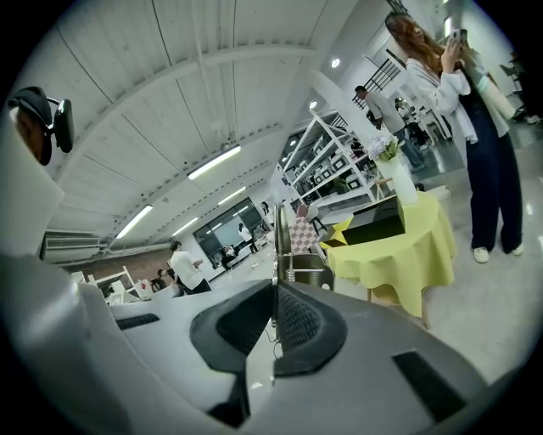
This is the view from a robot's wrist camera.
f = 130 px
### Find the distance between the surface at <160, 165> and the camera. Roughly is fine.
about 192 centimeters

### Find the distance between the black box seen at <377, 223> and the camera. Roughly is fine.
about 45 centimeters

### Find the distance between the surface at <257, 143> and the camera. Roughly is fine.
about 345 centimeters

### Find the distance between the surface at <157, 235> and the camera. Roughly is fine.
about 410 centimeters

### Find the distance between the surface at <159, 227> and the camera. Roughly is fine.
about 401 centimeters

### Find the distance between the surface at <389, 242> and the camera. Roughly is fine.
about 41 centimeters

